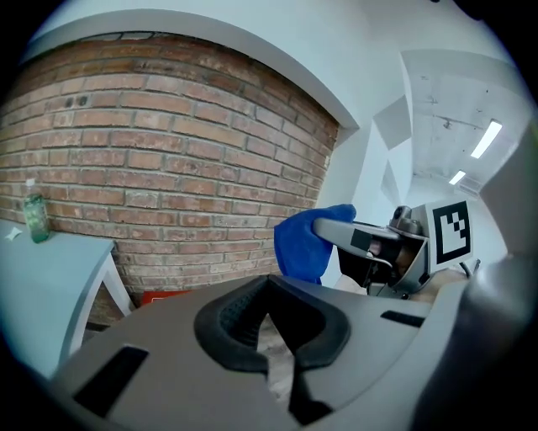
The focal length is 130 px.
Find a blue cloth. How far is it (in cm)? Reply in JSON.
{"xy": [303, 255], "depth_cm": 15.9}
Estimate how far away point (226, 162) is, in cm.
39.9
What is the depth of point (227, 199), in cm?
44.9
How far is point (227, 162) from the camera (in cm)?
40.2
